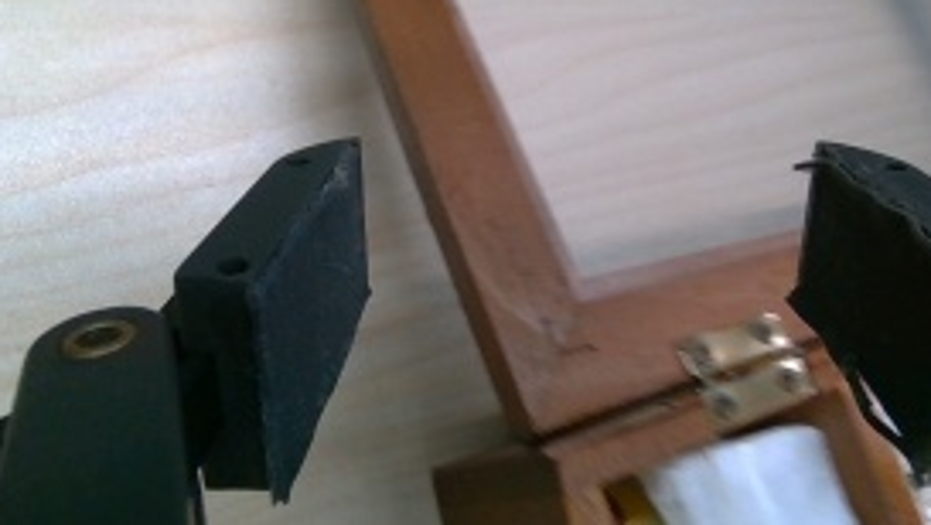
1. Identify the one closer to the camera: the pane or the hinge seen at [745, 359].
the hinge
